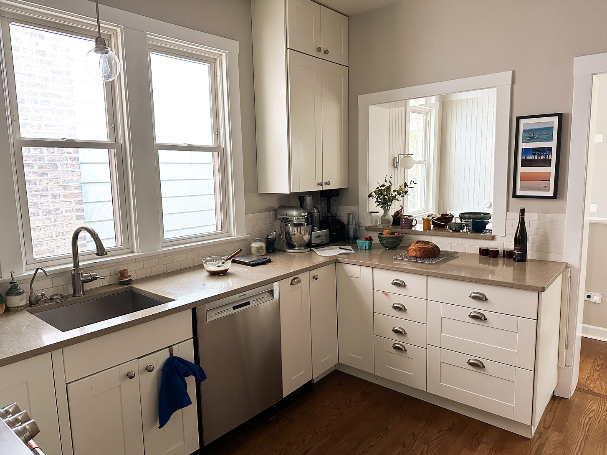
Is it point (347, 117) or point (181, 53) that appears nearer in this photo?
point (181, 53)

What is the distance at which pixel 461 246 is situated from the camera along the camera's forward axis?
3.20 meters

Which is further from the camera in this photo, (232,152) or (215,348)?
(232,152)

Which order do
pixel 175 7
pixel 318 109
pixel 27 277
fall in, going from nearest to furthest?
pixel 27 277
pixel 175 7
pixel 318 109

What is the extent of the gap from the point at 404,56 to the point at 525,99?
0.99 meters

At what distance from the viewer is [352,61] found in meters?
3.64

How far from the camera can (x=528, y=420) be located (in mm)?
2367

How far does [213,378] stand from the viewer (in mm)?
2301

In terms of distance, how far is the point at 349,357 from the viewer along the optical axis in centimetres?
315

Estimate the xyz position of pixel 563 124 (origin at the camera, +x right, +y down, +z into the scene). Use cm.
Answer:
(165, -65, 266)

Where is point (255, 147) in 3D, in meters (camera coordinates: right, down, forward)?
(-0.38, -0.64, 3.36)

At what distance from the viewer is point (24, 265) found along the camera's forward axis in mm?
2205

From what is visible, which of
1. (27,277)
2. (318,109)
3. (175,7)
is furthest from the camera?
(318,109)

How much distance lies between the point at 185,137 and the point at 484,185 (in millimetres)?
3695

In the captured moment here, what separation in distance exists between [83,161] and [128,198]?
0.32 metres

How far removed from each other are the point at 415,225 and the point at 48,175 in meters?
2.72

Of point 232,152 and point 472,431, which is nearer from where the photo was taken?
point 472,431

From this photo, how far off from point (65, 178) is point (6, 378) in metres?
1.18

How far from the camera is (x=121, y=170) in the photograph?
8.48 feet

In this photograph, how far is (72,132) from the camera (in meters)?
2.37

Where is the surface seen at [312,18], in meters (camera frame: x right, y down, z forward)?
(0.07, -1.62, 3.25)

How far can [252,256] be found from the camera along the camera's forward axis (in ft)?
10.4

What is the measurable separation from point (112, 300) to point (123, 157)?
0.86 metres
